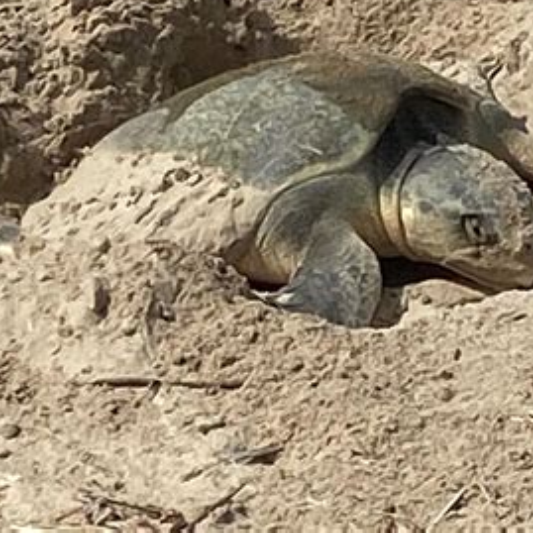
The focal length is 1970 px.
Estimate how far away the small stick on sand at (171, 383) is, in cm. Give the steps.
Edge pixels: (79, 381), (243, 385)
Physical span ≈ 29.3 cm
Span in pixels = sqrt((243 - 79)^2 + (385 - 381)^2) = 164 px
Distance from the camera = focal length * physical span / span in pixels = 1970 * 29.3 / 164 = 352.0 cm
